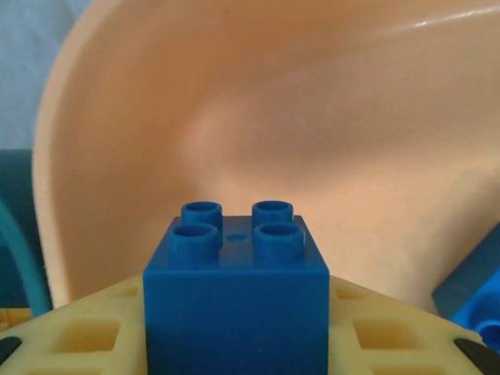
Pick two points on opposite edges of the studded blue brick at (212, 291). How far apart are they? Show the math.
Actual span ~ 2.8 cm
Edges: (143, 291), (330, 291)
Span in the image = 330 - 143 = 187 px
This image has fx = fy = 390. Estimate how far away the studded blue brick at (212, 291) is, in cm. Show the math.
Distance = focal length * actual span / span in the image = 390 * 2.8 / 187 = 5.8 cm
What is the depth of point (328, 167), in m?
0.128
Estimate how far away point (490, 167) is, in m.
0.113
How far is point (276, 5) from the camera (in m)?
0.097
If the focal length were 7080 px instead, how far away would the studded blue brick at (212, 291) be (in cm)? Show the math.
Distance = focal length * actual span / span in the image = 7080 * 2.8 / 187 = 106.0 cm
